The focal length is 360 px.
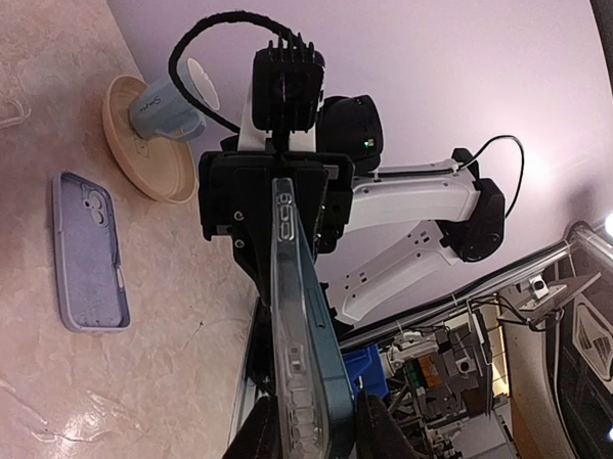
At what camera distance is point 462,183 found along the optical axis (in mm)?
393

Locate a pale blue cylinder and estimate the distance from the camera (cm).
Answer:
(170, 102), 41.6 cm

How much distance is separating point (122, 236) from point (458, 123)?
596 millimetres

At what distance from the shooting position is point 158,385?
30.8 cm

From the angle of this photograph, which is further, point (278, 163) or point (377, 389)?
point (377, 389)

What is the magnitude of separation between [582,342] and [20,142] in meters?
4.796

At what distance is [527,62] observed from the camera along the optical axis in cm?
56.0

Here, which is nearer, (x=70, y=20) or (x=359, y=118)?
(x=359, y=118)

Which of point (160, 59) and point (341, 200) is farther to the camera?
point (160, 59)

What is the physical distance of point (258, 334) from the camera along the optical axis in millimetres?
562

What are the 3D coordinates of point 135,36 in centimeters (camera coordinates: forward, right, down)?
(56.2, -32.3, -36.3)

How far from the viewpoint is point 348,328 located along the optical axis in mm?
533

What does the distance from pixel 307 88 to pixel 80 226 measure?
24.7 cm

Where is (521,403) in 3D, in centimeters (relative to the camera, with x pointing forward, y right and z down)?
(418.3, 310.8, 253.0)

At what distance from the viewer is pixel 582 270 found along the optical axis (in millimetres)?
714

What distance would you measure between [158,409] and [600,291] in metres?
4.048

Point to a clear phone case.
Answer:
[293, 322]

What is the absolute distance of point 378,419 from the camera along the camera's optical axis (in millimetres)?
76

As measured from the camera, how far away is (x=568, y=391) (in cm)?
377.3
